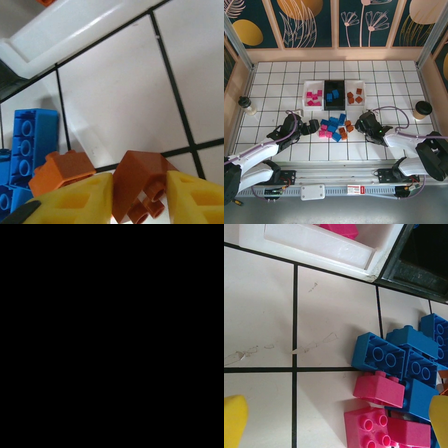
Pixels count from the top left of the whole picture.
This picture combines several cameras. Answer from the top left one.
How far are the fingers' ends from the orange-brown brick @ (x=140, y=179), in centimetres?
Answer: 0.6cm
